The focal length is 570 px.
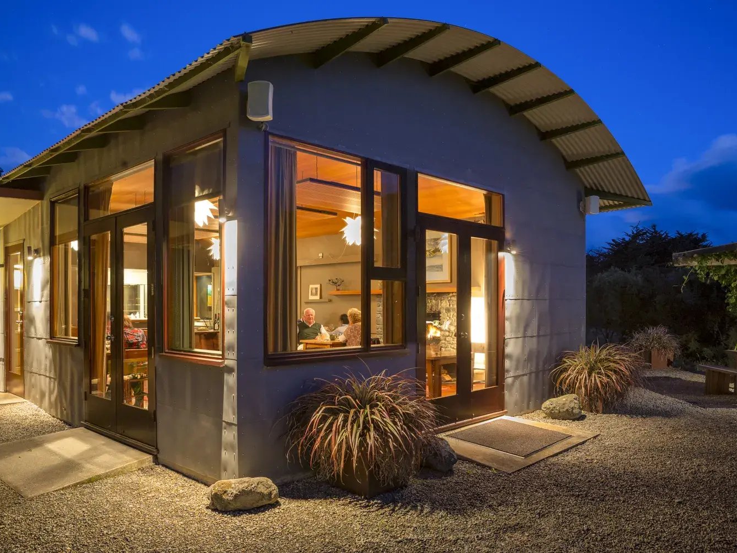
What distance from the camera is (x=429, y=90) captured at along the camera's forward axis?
5.83 meters

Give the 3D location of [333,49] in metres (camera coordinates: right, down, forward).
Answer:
(-0.28, -1.82, 4.57)

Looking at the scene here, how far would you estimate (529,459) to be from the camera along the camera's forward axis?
16.4ft

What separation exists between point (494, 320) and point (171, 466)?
12.5ft

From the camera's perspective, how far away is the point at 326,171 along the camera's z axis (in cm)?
549

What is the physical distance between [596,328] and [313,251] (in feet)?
31.6

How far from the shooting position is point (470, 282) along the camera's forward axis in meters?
6.20

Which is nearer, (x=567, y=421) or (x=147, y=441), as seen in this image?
(x=147, y=441)

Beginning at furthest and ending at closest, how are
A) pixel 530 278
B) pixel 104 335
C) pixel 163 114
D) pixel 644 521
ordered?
pixel 530 278 → pixel 104 335 → pixel 163 114 → pixel 644 521

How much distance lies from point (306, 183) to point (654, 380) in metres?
8.12

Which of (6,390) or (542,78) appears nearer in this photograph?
(542,78)

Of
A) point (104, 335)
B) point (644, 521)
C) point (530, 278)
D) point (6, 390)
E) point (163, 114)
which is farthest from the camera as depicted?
point (6, 390)

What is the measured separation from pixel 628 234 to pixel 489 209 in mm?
23420

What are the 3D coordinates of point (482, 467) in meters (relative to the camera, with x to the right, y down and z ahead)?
(0.96, 1.60, 4.80)

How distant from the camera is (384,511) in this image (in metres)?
3.79

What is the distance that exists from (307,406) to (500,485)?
5.18 ft

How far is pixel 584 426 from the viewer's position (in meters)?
6.28

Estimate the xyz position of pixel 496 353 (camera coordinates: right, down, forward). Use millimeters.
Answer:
(1482, 895, 6654)

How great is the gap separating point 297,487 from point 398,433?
91cm

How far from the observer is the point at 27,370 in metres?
7.75

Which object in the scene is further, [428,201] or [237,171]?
[428,201]

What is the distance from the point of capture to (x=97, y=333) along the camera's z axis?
5992 millimetres

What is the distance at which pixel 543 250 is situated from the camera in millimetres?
7415
